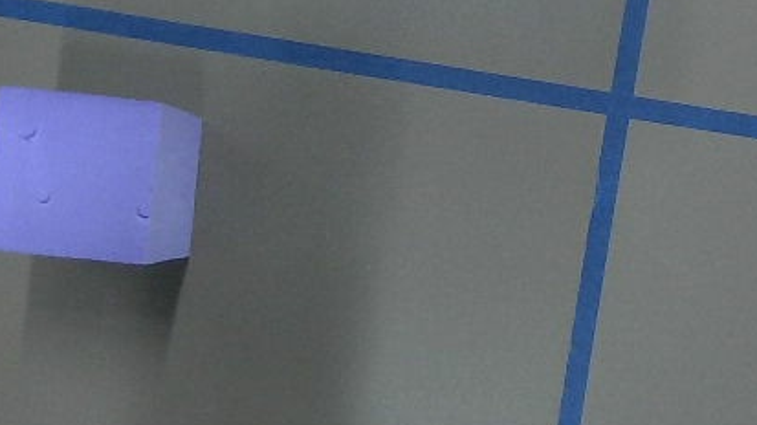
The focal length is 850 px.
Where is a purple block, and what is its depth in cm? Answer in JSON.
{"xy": [92, 174], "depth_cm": 30.9}
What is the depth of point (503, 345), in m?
0.37
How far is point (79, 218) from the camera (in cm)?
30.8
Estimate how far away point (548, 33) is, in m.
0.37
